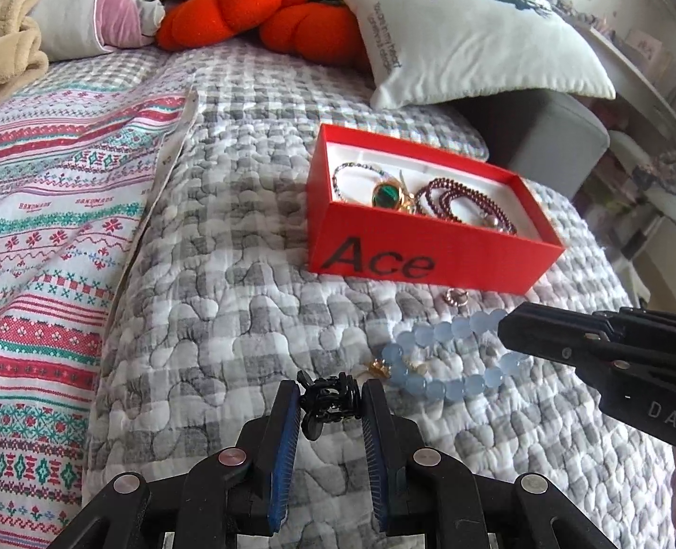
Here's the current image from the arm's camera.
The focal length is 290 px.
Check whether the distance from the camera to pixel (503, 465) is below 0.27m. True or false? True.
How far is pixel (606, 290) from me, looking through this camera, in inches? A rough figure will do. Approximately 12in.
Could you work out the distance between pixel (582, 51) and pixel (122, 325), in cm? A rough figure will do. Approximately 66cm.
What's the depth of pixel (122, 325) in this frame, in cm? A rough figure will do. Approximately 19cm.
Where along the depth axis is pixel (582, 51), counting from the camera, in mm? Approximately 358mm.
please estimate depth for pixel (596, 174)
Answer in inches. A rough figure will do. Approximately 45in.
